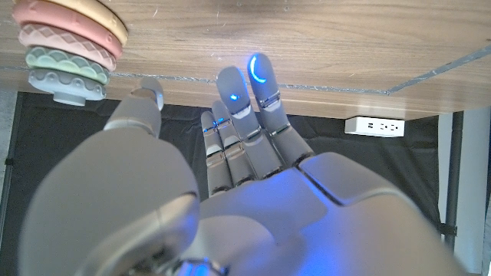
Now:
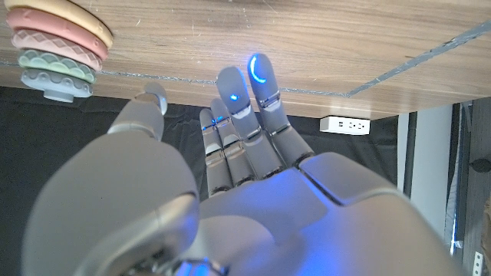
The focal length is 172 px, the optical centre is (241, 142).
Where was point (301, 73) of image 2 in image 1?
[337, 68]
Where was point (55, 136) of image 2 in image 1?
[74, 140]
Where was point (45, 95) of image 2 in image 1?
[55, 98]
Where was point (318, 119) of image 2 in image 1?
[343, 120]
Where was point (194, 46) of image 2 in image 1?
[216, 39]
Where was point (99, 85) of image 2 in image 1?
[114, 88]
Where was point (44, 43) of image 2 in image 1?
[51, 38]
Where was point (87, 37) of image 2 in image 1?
[100, 32]
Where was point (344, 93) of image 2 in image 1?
[384, 90]
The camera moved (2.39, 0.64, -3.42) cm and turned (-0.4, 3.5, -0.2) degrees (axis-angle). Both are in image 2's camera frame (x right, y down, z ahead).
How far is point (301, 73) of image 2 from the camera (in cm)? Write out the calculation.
Same point in image 1: (337, 68)
Lens distortion: small, but non-square pixels can throw off triangulation
Depth by eye ≈ 29.9 cm
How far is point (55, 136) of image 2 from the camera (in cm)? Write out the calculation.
Same point in image 1: (74, 140)
Lens distortion: small
With the camera's turn undone = (74, 140) rotated by (0.4, -3.5, 0.2) degrees = (52, 138)
Parallax in x = 52 − 55 = -3 px, too small to triangulate
Depth by eye ≈ 65.4 cm
